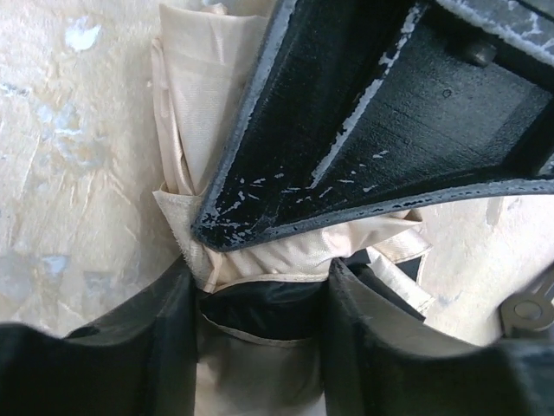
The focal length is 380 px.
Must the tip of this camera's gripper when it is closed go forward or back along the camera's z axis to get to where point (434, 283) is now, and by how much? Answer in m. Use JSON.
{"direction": "forward", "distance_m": 0.073}

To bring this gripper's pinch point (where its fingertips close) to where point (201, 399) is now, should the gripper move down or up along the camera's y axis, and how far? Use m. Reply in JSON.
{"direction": "down", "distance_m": 0.037}

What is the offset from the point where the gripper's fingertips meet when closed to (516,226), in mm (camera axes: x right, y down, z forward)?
(154, -17, 87)

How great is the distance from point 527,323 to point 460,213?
102 millimetres

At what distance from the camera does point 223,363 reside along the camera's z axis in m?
0.119

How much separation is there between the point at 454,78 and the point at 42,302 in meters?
0.145

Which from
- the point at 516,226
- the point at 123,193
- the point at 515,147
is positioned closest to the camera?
the point at 515,147

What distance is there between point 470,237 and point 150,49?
195 millimetres

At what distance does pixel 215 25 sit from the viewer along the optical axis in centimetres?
8.8

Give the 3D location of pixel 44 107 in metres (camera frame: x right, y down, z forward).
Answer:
(-0.072, -0.031, 0.114)

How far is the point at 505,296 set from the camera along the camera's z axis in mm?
256

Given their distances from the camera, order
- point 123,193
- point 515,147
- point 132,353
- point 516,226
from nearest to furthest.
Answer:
point 132,353
point 515,147
point 123,193
point 516,226

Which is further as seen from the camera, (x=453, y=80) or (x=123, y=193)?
(x=123, y=193)

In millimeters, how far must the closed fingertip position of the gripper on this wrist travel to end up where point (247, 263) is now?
39

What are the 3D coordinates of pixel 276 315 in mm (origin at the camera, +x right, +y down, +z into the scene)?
(0, 32, 112)

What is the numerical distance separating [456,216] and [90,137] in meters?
0.185

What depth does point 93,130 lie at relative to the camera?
0.398 ft

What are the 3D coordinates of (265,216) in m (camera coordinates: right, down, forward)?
(-0.003, 0.002, 0.099)

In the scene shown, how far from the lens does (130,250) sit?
0.457 feet

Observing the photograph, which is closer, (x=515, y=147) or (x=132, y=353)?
(x=132, y=353)

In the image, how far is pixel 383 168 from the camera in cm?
8.8

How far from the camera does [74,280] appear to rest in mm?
134

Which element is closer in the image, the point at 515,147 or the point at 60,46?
the point at 515,147

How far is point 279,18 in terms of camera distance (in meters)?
0.078

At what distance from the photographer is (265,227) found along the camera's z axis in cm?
10.0

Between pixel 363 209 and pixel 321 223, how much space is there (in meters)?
0.011

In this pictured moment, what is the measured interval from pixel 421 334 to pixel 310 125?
0.163 ft
